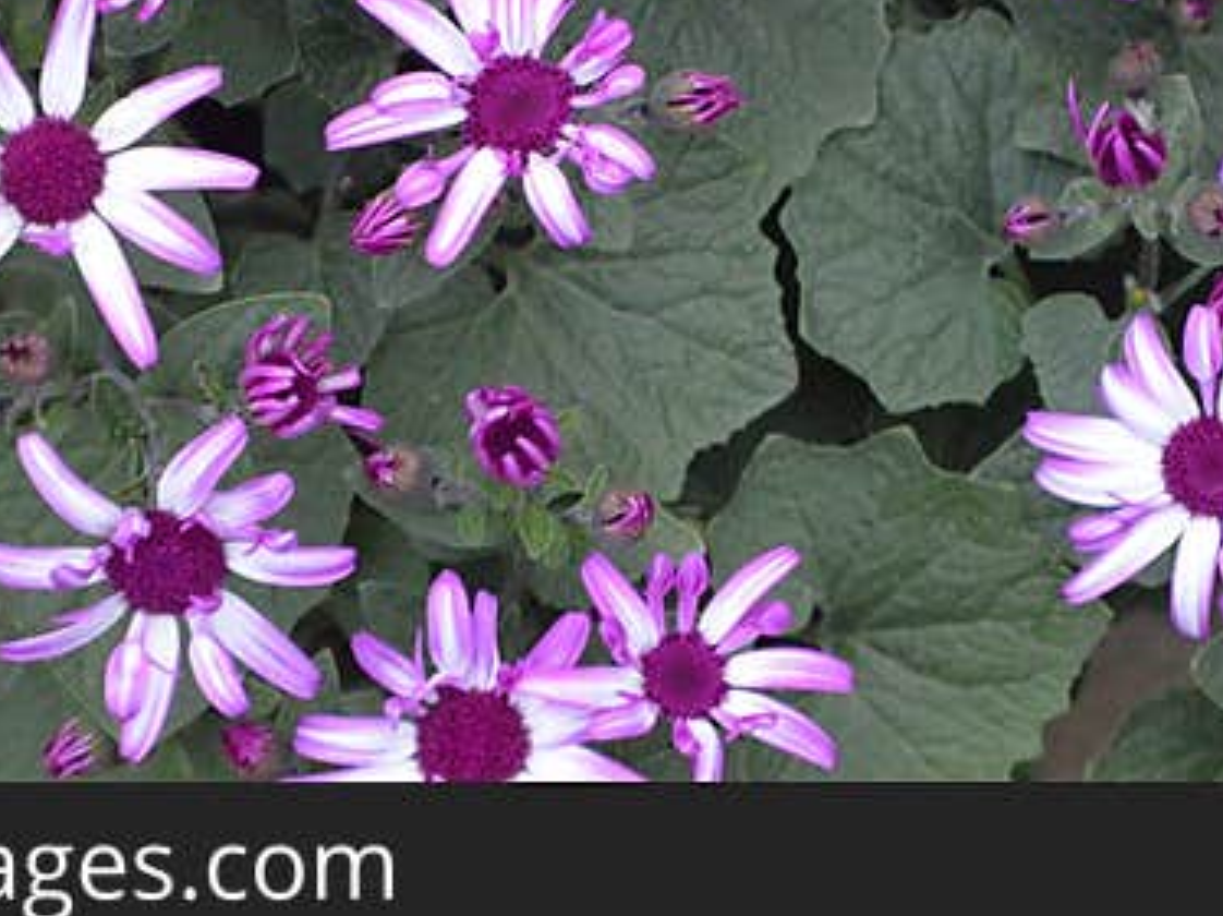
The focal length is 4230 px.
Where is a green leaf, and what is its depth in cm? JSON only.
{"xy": [613, 325], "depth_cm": 54.5}
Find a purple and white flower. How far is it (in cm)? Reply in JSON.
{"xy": [53, 171], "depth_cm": 49.2}
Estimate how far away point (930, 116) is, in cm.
56.6
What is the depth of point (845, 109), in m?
0.546
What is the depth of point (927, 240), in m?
0.563
